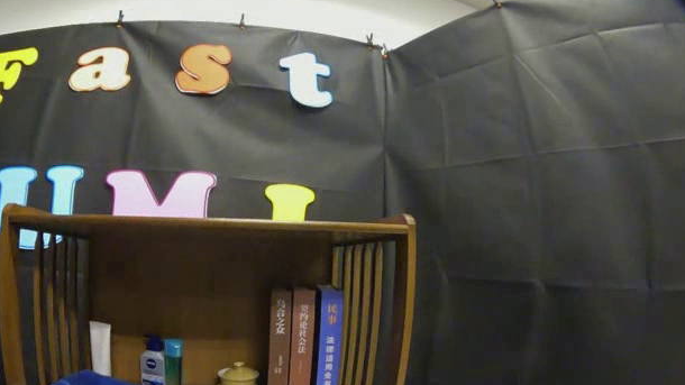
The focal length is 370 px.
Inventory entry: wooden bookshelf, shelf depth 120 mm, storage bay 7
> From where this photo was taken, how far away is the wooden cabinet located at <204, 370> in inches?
25.6 inches.
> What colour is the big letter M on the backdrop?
Pink
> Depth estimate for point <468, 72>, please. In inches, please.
48.8 inches.
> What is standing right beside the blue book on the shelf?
A brown book with Chinese characters on its spine stands next to the blue one.
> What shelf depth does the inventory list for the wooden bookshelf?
120 mm
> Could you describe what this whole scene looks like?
A wooden shelf with slatted sides stands in front of black sheeting decorated with large colourful letters. Inside it are some books with Chinese titles, a few toiletry-style containers and a small lidded pot. Something blue is partly visible at the bottom edge.
